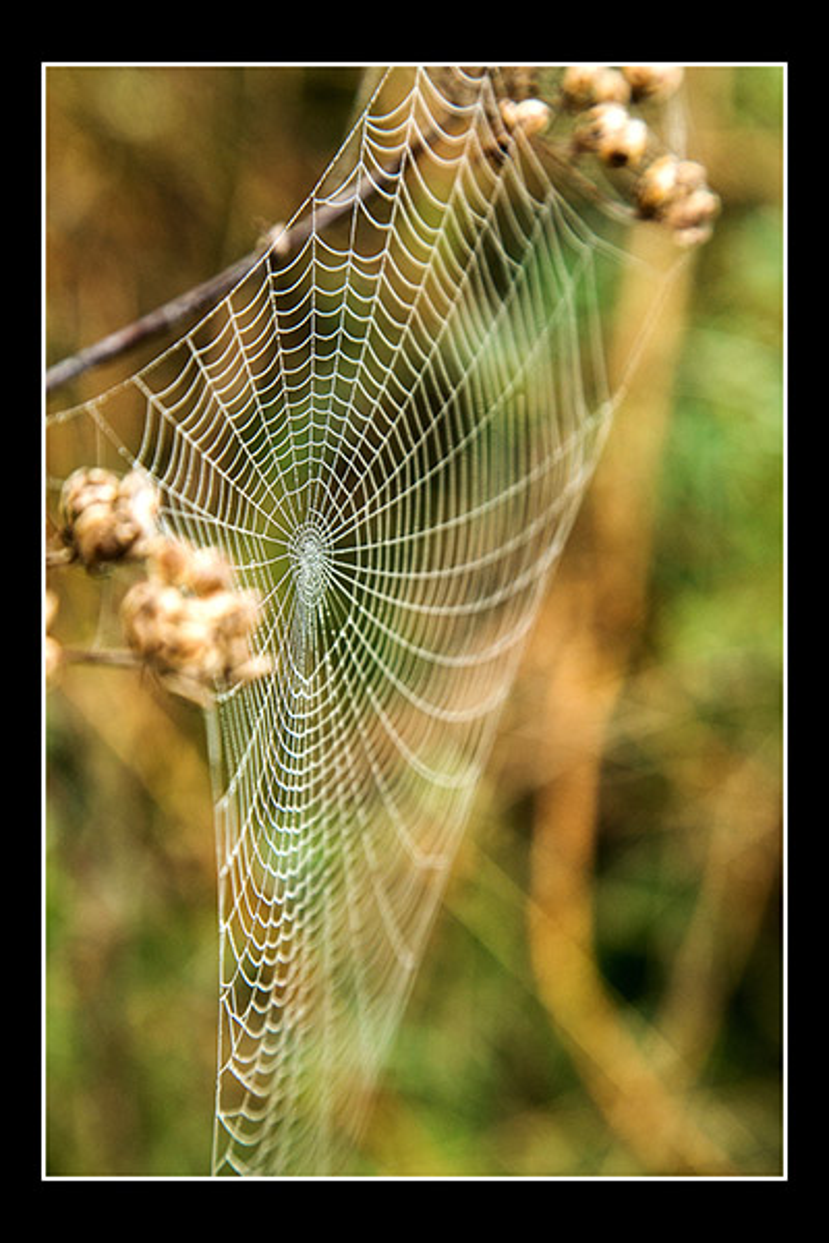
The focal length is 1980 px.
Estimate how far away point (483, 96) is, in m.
0.407
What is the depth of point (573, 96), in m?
0.379
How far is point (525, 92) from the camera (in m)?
0.387
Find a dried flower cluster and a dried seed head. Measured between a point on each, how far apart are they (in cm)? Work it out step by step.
Dried flower cluster: at (170, 591), depth: about 30.0 cm
Dried seed head: at (108, 514), depth: about 30.1 cm
Difference in the image plane: about 1.5 cm
Depth difference = 30.1 - 30.0 = 0.1 cm
Distance = sqrt(difference in the image plane^2 + depth difference^2) = sqrt(1.5^2 + 0.1^2) = 1.5 cm
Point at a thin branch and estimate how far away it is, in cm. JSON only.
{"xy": [216, 282], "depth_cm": 31.5}
